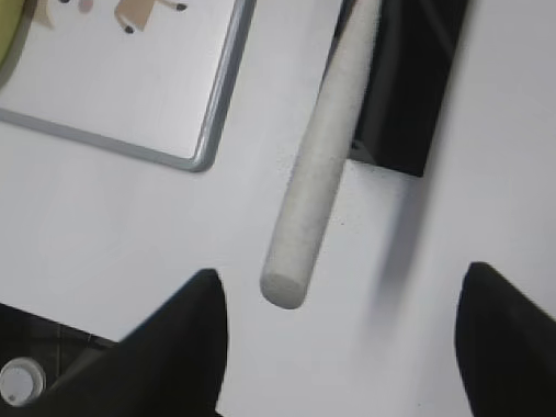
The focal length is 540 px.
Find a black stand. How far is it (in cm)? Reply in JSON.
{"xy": [418, 63], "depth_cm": 33.9}
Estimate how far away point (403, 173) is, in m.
0.342
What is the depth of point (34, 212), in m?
0.370
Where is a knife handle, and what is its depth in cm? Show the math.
Pixel: (319, 188)
Edge pixels: (303, 139), (348, 153)
Apparent size = sqrt((348 - 303)^2 + (153 - 139)^2) = 47 px
True size: about 1.8 cm
Depth = focal length * true size / apparent size = 540 * 1.8 / 47 = 20.7 cm
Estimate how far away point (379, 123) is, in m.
0.307
